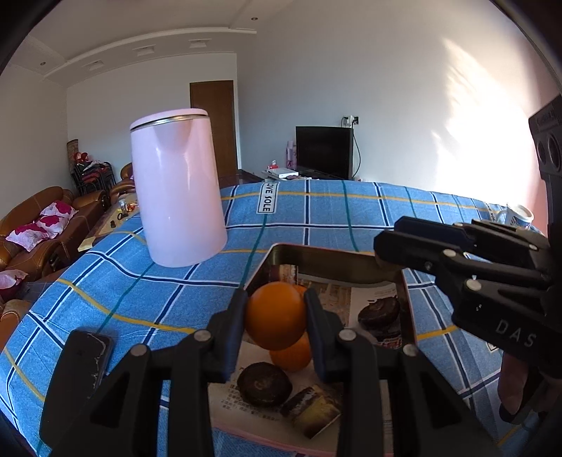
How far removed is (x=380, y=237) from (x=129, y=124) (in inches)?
171.63

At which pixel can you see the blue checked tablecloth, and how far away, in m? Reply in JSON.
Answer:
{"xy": [316, 210], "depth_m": 0.399}

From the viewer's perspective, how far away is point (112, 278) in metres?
0.240

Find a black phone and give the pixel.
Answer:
[82, 366]

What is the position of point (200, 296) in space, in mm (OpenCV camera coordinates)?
(-87, 65, 237)

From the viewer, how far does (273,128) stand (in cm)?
273.8

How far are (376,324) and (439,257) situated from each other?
109mm

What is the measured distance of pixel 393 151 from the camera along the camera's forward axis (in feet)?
4.209

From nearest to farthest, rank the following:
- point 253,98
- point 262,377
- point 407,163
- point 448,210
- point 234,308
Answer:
point 234,308, point 262,377, point 448,210, point 407,163, point 253,98

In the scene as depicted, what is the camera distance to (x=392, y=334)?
6.66 inches

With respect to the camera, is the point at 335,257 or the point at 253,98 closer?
the point at 335,257

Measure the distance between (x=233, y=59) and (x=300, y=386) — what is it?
4.904 metres

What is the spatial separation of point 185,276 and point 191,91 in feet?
14.263

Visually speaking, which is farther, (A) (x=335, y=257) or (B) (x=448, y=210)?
(B) (x=448, y=210)

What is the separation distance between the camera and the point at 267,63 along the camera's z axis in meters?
2.315

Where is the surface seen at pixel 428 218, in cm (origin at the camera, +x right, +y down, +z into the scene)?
(33.0, -4.7, 37.5)

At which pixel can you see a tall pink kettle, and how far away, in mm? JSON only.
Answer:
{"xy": [177, 190], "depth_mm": 250}

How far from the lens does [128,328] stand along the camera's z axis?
7.23 inches

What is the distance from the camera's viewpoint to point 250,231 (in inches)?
14.75

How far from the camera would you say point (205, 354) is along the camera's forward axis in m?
0.070

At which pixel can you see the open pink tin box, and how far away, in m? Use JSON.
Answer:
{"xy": [316, 251], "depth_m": 0.241}

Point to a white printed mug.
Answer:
(516,216)
